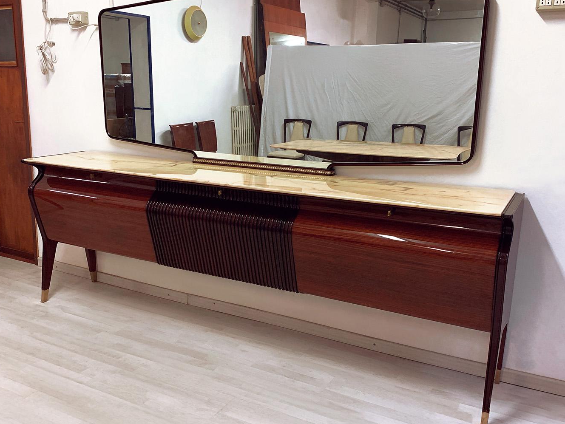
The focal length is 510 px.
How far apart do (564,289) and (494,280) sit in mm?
533

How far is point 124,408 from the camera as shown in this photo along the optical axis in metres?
2.15

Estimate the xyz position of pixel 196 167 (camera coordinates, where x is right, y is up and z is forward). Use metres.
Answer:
(-0.46, 0.24, 2.70)

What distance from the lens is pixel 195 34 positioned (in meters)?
2.67

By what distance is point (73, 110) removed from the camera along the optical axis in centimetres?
332

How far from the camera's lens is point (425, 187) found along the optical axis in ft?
7.25

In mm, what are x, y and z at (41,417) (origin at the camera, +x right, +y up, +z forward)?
(-979, -834, 2089)

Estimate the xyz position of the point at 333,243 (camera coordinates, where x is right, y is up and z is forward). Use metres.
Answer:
(0.21, -0.13, 2.13)

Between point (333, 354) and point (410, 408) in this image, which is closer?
point (410, 408)

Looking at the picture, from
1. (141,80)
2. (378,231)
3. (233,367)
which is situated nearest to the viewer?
(378,231)

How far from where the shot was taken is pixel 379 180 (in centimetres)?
238

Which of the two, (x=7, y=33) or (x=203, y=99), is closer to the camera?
(x=203, y=99)

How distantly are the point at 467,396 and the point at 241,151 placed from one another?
5.17ft

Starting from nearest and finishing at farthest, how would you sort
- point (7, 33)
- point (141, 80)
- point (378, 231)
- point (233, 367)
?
point (378, 231) < point (233, 367) < point (141, 80) < point (7, 33)

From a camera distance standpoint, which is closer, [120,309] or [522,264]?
[522,264]

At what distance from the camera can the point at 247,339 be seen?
8.92 ft

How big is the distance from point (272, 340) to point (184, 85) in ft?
4.76

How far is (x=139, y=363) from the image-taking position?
2.50 meters

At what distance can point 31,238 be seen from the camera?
3.83 metres

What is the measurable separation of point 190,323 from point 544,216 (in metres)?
1.90

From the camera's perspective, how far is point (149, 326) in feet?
9.43

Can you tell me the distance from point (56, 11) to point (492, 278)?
3008 millimetres

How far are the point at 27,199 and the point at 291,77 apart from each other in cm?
237
